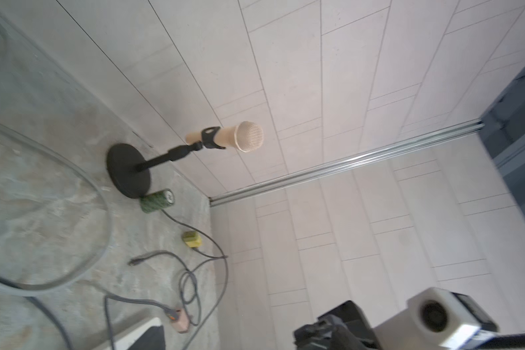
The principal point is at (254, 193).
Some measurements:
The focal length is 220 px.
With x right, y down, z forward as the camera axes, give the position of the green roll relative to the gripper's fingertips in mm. (-185, -64, 389)
